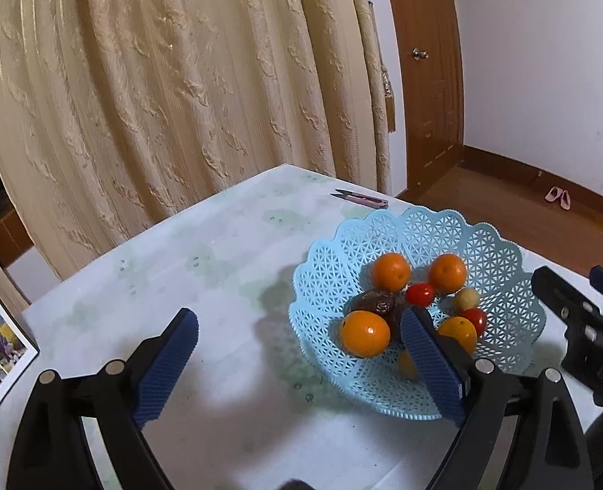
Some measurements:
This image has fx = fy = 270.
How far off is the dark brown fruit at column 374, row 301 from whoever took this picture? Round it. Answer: It's 23 centimetres away.
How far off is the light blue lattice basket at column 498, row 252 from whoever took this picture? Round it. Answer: It's 21 centimetres away.
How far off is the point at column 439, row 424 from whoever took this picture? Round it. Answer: It's 15 centimetres away.
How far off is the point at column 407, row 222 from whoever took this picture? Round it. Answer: It's 28 centimetres away.
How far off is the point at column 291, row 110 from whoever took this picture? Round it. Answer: It's 76 centimetres away.
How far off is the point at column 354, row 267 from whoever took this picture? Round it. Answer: It's 28 centimetres away.
